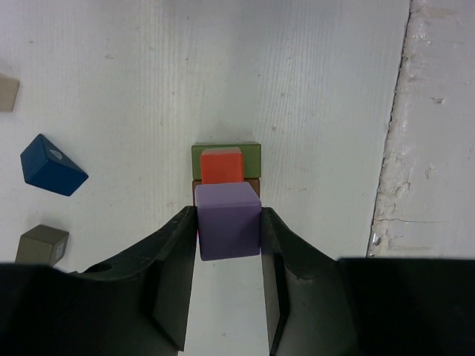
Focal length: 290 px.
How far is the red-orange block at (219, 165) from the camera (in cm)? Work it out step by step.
Physical size ≈ 2.9 cm
Endpoints: (201, 165), (243, 165)
Apparent size = 243 - 201 = 42 px
Depth = focal length × physical size / apparent size = 290 × 2.9 / 42 = 20.0 cm
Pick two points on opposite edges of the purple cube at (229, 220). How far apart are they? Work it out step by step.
Physical size ≈ 4.1 cm
Endpoints: (226, 183), (233, 257)
Apparent size = √((233 - 226)² + (257 - 183)²) = 74 px
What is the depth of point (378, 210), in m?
0.296
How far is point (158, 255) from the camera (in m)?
0.090
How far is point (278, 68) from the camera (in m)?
0.264
